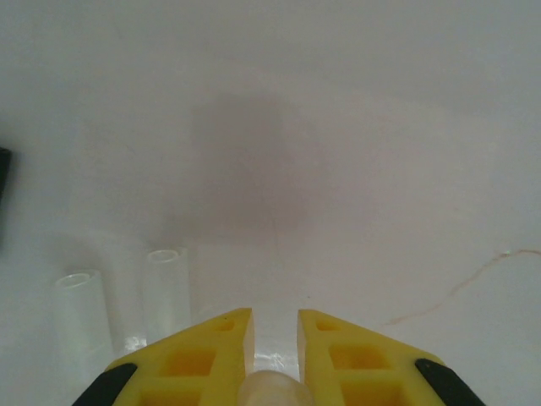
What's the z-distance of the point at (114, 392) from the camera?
5.5 cm
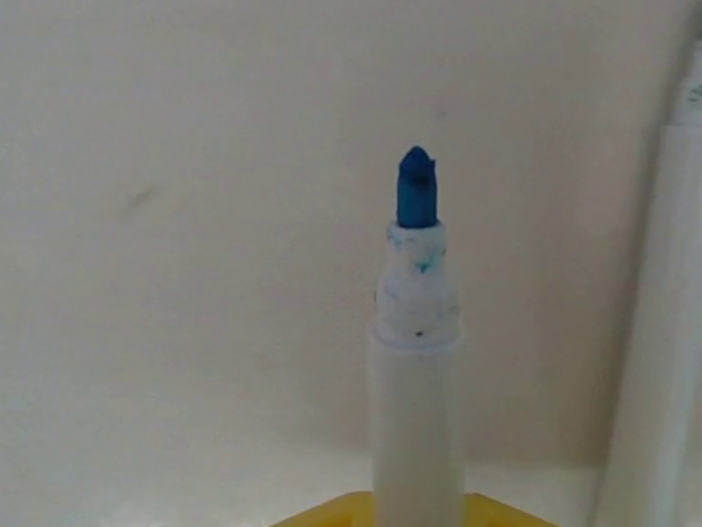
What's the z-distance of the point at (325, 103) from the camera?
9.4 cm
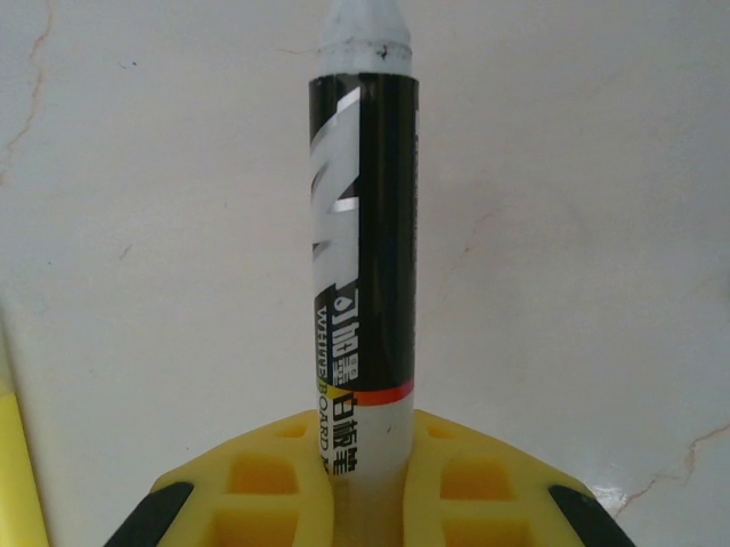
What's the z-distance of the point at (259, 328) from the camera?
15.9 cm
